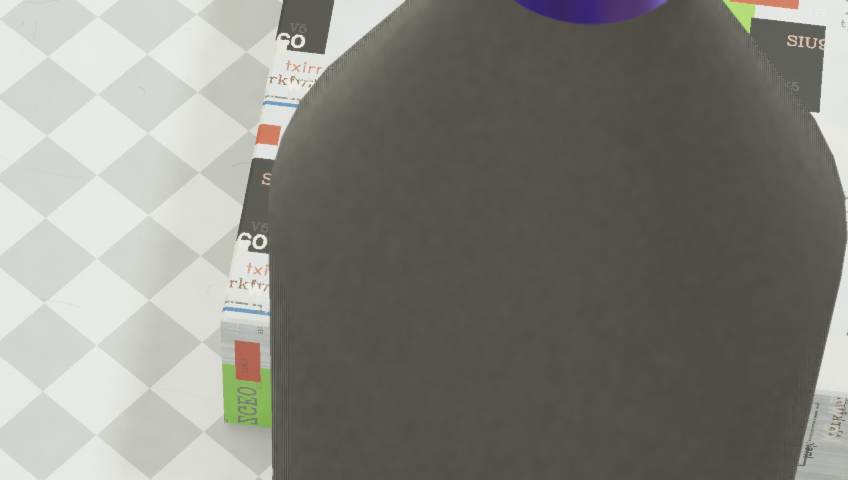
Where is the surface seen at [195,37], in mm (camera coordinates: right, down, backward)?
(-56, -50, -815)

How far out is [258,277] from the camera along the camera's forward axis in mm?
722

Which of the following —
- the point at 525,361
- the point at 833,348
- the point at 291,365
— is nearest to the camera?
the point at 525,361

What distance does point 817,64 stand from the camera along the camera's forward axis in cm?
76.1

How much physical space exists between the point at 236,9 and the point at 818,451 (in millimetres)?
192

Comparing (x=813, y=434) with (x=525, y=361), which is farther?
(x=813, y=434)

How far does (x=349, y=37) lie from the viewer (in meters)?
0.762

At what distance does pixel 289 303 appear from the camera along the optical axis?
0.492 meters

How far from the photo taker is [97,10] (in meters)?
0.819

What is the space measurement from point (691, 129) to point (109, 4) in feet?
1.250

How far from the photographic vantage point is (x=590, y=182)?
17.99 inches

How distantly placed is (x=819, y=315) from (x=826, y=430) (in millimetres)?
235

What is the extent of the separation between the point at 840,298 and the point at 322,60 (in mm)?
131

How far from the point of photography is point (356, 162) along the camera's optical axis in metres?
0.478

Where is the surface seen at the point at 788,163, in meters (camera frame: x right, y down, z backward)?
(0.053, -0.011, -0.482)

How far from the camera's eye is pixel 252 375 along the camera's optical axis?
73.3 cm

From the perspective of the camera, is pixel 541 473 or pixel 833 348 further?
pixel 833 348

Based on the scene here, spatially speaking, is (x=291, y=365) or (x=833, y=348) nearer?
(x=291, y=365)

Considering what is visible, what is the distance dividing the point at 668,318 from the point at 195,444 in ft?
0.962

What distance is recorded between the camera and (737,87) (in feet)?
1.535

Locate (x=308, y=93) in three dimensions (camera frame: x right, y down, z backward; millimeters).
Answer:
(-18, -23, -510)

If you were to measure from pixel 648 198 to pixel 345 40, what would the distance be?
30.8cm

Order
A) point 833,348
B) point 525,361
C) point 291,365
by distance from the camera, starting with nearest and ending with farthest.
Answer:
point 525,361 < point 291,365 < point 833,348
